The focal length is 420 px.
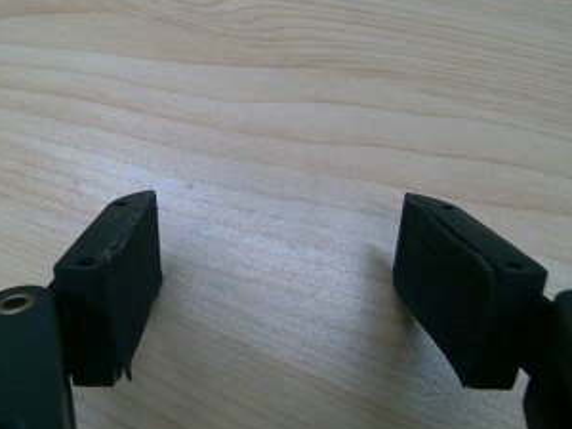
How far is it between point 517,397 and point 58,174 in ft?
0.43

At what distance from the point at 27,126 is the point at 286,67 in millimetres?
87

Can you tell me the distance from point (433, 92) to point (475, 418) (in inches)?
3.92

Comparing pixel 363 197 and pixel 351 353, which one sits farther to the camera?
pixel 363 197

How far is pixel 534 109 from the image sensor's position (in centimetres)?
14.6

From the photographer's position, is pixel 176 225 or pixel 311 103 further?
pixel 311 103

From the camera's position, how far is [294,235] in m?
0.11

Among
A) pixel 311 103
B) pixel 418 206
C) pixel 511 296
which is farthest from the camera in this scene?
pixel 311 103

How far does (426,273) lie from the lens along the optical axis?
8.5 centimetres

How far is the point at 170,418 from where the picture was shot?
0.09 metres

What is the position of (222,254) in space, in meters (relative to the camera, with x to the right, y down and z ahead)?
(-0.017, 0.011, 0.109)

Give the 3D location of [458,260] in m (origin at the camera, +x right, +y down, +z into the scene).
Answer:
(0.030, 0.008, 0.076)

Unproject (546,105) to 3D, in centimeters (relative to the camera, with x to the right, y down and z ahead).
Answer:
(8.7, -3.7, 14.7)

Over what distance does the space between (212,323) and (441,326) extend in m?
0.05

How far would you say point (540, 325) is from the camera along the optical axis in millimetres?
69

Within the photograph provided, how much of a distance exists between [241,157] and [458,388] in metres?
0.08

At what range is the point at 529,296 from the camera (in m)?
0.07

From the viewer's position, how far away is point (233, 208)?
0.12 m

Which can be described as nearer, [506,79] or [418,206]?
[418,206]

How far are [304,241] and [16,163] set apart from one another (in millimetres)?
88

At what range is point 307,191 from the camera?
12.1 centimetres

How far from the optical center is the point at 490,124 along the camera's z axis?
14.1 cm

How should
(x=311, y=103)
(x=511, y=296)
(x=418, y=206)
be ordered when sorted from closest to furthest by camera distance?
(x=511, y=296) → (x=418, y=206) → (x=311, y=103)
